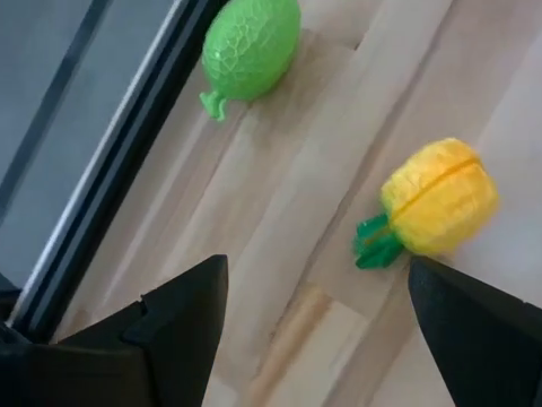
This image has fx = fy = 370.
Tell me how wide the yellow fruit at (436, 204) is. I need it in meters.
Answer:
0.046 meters
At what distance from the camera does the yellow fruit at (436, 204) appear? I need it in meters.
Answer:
0.165 meters
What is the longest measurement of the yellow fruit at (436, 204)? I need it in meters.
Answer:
0.078 meters
